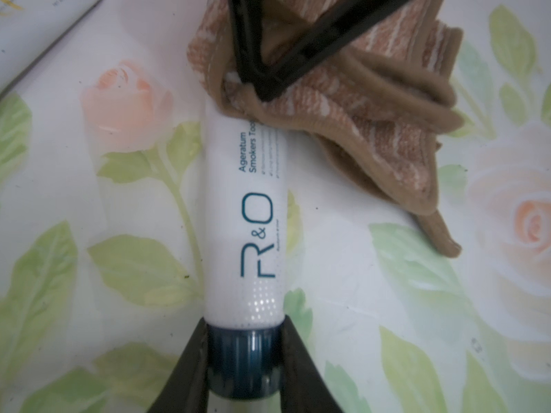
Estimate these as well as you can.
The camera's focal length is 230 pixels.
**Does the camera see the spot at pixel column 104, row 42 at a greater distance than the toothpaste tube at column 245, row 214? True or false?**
true

